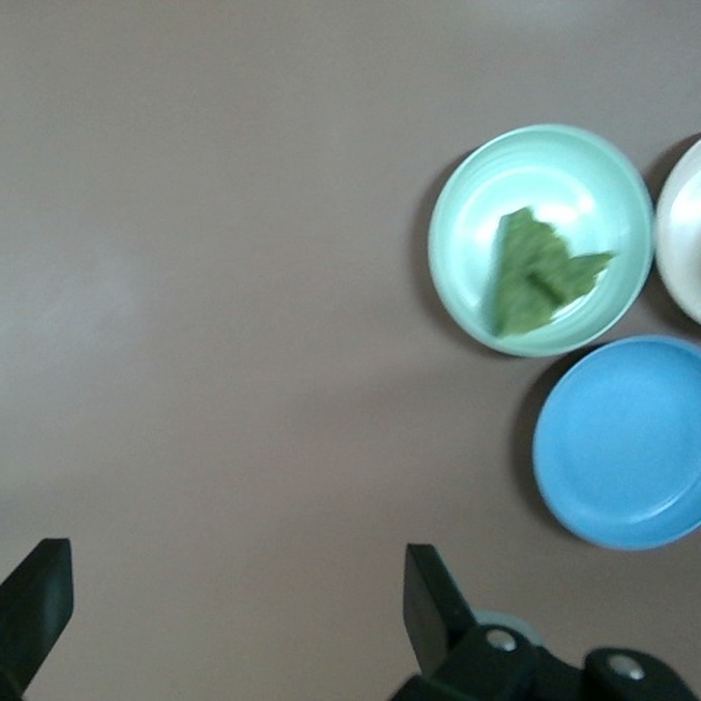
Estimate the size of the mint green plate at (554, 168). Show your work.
True size ≈ 20.0 cm
Edge pixels: (540, 124), (540, 355)
Apparent size = 355 - 124 = 231 px
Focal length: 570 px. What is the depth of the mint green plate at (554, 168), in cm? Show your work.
Distance = focal length * true size / apparent size = 570 * 20.0 / 231 = 49.4 cm
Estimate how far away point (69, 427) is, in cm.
51.6
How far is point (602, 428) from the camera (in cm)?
52.8
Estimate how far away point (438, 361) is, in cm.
52.4
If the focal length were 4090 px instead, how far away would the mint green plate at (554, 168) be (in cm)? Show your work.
Distance = focal length * true size / apparent size = 4090 * 20.0 / 231 = 354.1 cm
